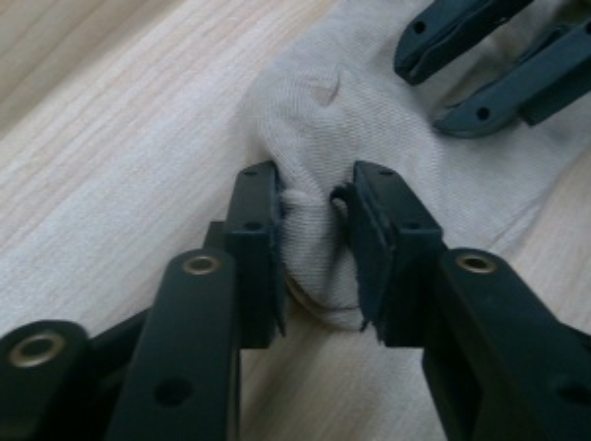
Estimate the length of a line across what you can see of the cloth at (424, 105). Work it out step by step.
Physical span ≈ 8.3 cm
Edges: (331, 12), (535, 216)
Span in pixels = √((535 - 331)² + (216 - 12)²) = 288 px
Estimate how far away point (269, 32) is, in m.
0.136
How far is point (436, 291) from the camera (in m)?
0.066
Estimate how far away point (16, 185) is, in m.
0.110
